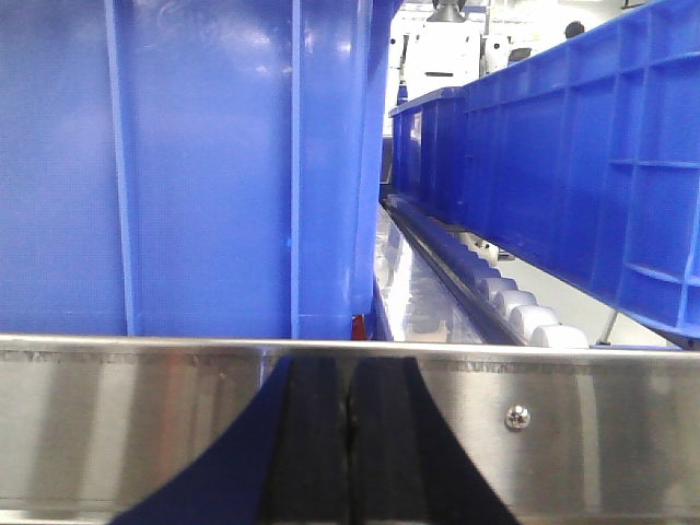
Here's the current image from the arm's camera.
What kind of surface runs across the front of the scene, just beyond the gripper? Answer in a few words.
Shiny bare metal
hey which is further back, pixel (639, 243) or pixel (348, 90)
It's pixel (639, 243).
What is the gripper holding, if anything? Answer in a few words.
Nothing that can be seen
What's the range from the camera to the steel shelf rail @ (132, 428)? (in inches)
8.2 inches.
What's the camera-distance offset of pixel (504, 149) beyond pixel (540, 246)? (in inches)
3.1 inches more distance.
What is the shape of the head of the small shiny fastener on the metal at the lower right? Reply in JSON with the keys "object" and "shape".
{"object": "fastener head", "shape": "round"}
